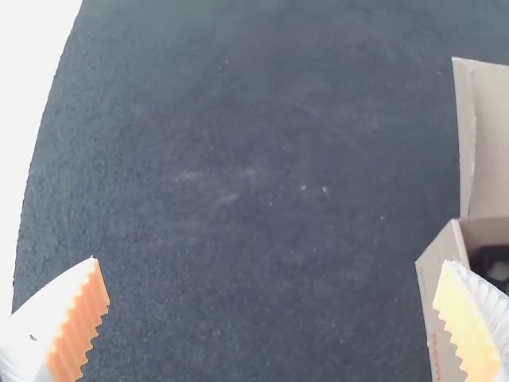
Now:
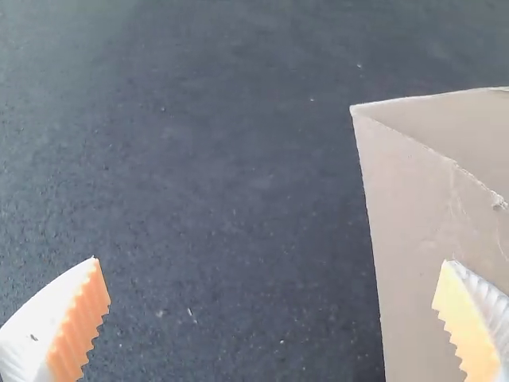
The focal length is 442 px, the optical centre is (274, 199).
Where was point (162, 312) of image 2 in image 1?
[304, 186]
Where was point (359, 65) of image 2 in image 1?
[436, 73]
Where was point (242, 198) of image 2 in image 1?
[362, 131]
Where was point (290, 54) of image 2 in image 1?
[393, 57]
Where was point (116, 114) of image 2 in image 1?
[274, 66]
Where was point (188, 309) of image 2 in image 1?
[322, 187]
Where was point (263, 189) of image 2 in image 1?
[375, 129]
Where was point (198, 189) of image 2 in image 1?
[333, 120]
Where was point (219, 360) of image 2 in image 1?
[340, 221]
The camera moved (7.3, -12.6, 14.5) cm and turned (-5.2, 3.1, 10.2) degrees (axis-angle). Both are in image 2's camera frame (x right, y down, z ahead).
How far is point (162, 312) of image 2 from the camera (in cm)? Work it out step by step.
Same point in image 1: (304, 186)
Lens distortion: too large to triangulate
Depth by eye ≈ 27.1 cm
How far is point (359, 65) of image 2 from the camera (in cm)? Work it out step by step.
Same point in image 1: (436, 73)
Lens distortion: too large to triangulate
Depth by eye ≈ 36.9 cm
